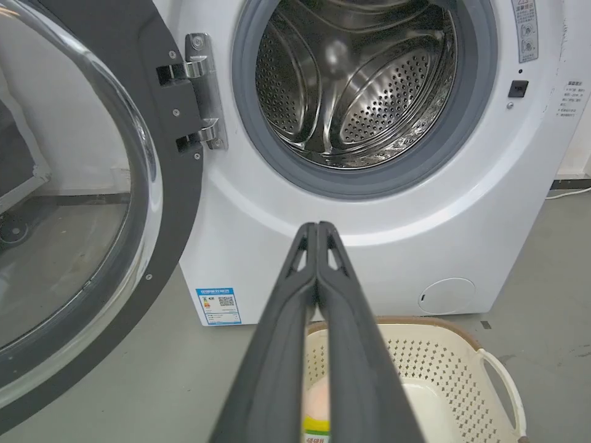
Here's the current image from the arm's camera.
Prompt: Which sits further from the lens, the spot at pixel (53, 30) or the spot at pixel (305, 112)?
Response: spot at pixel (305, 112)

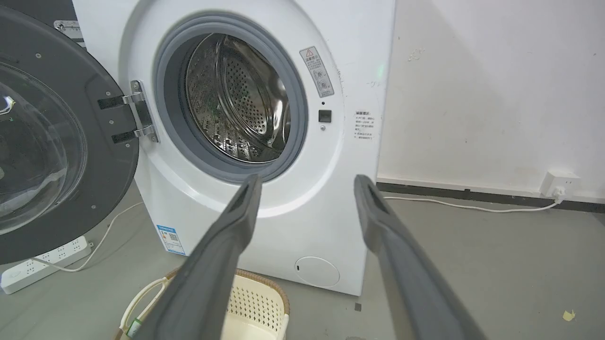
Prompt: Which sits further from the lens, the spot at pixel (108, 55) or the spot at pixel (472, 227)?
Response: spot at pixel (472, 227)

